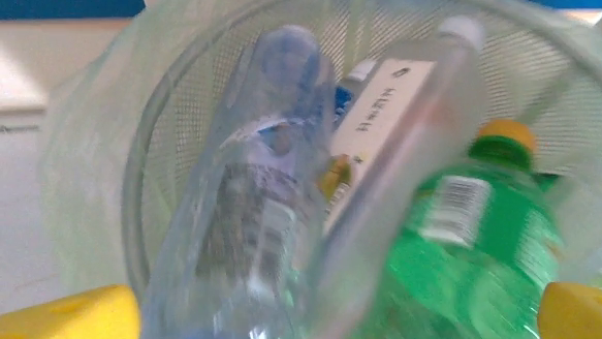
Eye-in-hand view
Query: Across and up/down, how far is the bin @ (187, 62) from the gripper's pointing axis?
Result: left 7.1 centimeters, up 2.8 centimeters
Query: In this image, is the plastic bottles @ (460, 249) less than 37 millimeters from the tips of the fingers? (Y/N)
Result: N
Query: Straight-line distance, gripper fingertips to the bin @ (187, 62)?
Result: approx. 14.5 centimeters
